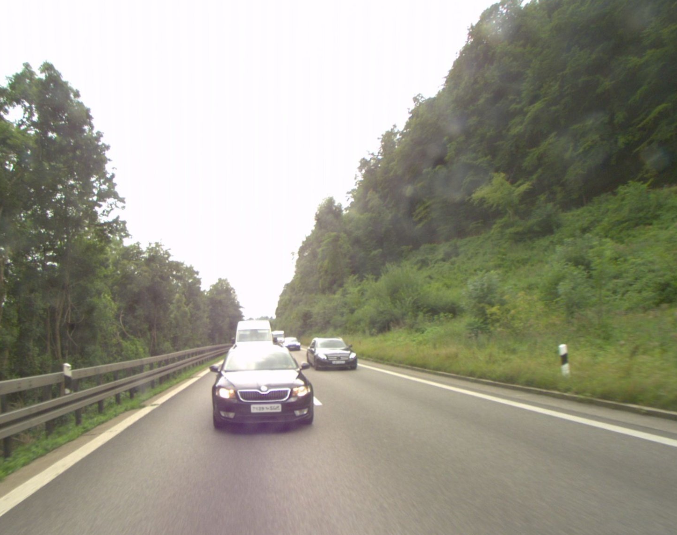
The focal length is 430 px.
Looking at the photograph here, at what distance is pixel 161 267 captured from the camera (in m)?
33.4

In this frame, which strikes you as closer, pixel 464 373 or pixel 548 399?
pixel 548 399

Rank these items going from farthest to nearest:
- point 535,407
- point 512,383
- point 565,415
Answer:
point 512,383
point 535,407
point 565,415

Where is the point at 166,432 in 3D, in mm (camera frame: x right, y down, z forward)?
(-3180, 3013, 7080)

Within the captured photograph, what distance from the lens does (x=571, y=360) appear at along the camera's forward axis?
41.5 feet

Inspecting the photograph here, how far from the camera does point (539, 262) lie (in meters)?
57.0

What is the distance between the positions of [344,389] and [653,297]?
23.3 meters

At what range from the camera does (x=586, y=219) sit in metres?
62.9

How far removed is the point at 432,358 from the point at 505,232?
5376cm

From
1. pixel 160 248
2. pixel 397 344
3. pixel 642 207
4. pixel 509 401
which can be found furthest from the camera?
pixel 642 207

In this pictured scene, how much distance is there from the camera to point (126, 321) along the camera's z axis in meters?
29.0

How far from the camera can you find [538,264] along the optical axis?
182 ft

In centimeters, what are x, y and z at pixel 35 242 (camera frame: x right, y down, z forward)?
(-1334, -127, 1690)

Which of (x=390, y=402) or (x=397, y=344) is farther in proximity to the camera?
(x=397, y=344)

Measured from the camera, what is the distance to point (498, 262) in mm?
60206

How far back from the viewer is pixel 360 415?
862 cm

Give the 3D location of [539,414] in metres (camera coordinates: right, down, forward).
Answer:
(3.77, 2.89, 8.91)

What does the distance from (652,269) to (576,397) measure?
28.2m

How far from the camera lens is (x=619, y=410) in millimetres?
8644

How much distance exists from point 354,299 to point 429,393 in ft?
164

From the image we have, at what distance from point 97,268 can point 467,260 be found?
54.4 metres

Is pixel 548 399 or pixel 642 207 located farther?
pixel 642 207

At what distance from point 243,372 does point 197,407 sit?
250 cm
